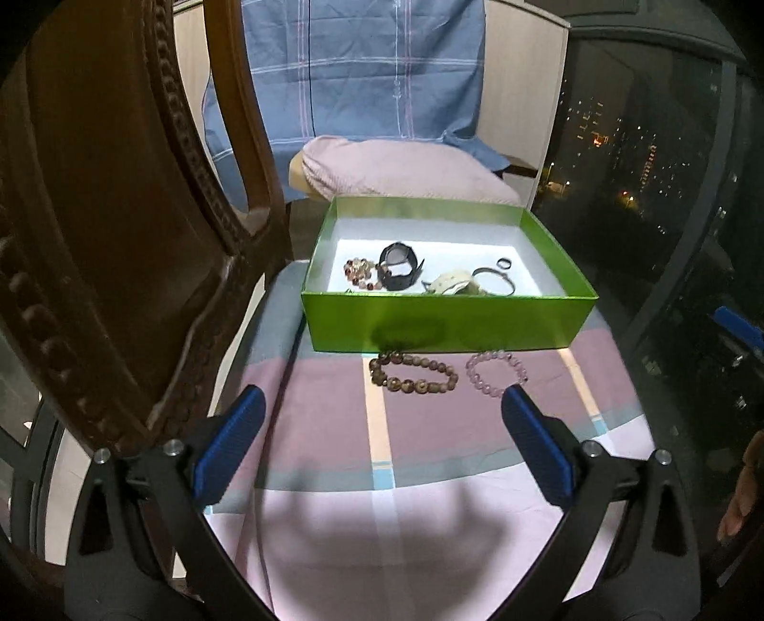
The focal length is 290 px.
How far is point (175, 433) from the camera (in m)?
0.119
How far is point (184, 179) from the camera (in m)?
0.146
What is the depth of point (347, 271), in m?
0.353
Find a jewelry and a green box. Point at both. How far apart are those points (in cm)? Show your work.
Jewelry: pixel (423, 387), depth ≈ 23.7 cm
Green box: pixel (356, 320), depth ≈ 24.1 cm
Offset in the image plane ≈ 7.9 cm
Depth offset = 24.1 - 23.7 = 0.4 cm
Straight-line distance = √(offset in the image plane² + depth offset²) = √(7.9² + 0.4²) = 7.9 cm
